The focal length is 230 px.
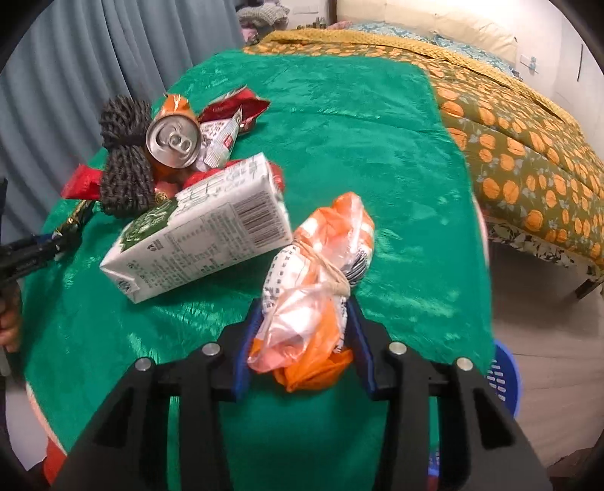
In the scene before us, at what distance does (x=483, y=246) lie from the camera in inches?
5.39

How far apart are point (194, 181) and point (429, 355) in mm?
197

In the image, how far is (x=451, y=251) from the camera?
0.140m

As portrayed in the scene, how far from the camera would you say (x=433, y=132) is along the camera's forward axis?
0.231 metres

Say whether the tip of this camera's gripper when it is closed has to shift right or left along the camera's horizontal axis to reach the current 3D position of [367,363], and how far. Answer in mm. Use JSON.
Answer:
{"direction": "right", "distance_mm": 21}

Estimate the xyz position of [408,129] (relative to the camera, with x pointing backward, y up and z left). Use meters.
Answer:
(-0.238, 0.149, -0.131)

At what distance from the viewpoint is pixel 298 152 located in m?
0.220

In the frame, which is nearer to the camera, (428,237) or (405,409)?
(405,409)

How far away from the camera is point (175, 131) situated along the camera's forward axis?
0.159 m

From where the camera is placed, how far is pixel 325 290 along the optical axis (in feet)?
0.330

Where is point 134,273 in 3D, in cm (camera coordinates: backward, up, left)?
(-11.0, -1.4, 9.9)

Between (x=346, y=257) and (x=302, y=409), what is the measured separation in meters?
0.083

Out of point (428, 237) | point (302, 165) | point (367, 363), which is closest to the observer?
point (367, 363)

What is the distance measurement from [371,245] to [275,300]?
62mm

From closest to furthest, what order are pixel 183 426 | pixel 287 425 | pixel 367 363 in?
pixel 183 426, pixel 367 363, pixel 287 425

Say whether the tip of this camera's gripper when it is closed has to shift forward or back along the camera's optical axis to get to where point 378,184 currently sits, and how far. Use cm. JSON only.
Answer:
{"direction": "forward", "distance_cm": 5.5}

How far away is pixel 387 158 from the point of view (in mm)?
204

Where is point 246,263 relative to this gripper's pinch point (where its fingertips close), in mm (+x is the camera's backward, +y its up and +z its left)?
(-21, 28, 38)

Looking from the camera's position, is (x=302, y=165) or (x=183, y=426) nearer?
(x=183, y=426)

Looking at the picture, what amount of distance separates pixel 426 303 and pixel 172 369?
13.5 centimetres

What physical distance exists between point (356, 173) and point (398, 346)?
15.8cm

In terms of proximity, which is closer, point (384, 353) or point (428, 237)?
point (384, 353)

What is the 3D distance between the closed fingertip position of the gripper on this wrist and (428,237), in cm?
10.2

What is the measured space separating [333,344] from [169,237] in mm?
92

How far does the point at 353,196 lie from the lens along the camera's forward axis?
0.448ft

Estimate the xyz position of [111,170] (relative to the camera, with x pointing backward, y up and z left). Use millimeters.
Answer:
(-121, 58, 142)

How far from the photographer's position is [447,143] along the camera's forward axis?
0.702ft
